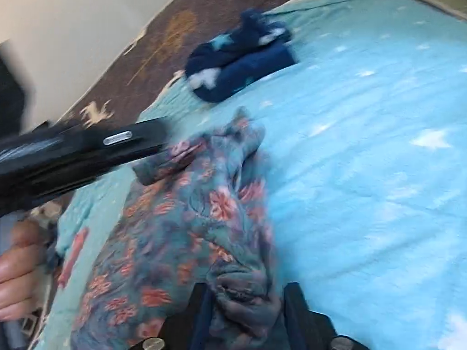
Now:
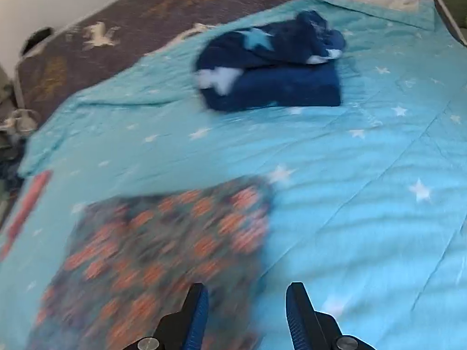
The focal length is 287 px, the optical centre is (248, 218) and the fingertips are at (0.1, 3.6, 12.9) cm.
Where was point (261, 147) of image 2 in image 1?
[250, 101]
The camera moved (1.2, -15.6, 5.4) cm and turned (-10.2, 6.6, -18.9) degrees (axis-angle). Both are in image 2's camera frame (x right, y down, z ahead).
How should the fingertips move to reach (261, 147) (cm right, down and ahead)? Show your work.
Same point in image 1: (250, 101)
Lens distortion: too large to triangulate
Depth by eye ≈ 30.2 cm
Right of the camera ≈ 1.4 cm
Down from the camera ≈ -7.7 cm
Offset = (right, down, depth) - fingertips = (1.4, -7.7, 30.2) - (0.1, 3.6, 12.9) = (1.3, -11.3, 17.3) cm
Between the fingers? no
